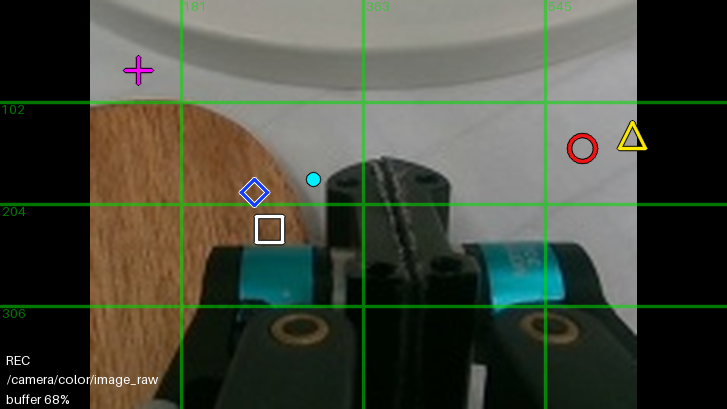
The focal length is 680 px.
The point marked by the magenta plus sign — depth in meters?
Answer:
About 0.126 meters
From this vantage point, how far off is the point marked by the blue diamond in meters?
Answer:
About 0.112 meters
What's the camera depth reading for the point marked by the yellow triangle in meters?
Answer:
About 0.117 meters
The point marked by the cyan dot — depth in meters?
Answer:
About 0.117 meters
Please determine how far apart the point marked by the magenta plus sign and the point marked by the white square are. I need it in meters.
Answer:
About 0.046 meters
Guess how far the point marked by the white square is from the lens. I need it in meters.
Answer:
About 0.105 meters
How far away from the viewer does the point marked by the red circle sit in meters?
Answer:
About 0.117 meters
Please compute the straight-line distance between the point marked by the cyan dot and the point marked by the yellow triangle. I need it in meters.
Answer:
About 0.054 meters
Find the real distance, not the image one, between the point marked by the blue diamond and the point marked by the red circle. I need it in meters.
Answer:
About 0.055 meters
